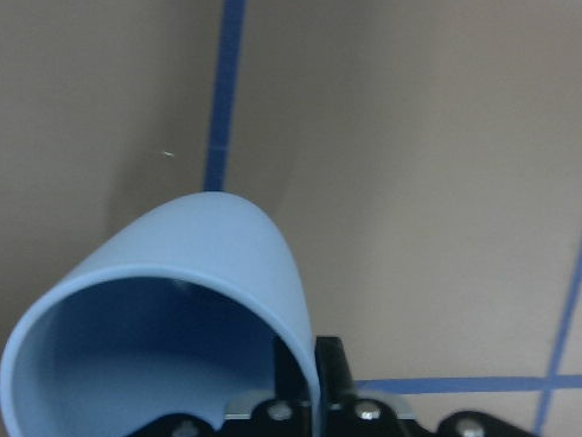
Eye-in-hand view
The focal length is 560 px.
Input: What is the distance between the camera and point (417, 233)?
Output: Point (417, 233) sits about 307 mm away.
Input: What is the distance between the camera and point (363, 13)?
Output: Point (363, 13) sits about 265 mm away.
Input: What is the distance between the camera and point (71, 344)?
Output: Point (71, 344) sits about 168 mm away.
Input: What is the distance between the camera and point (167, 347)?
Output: Point (167, 347) sits about 209 mm away.
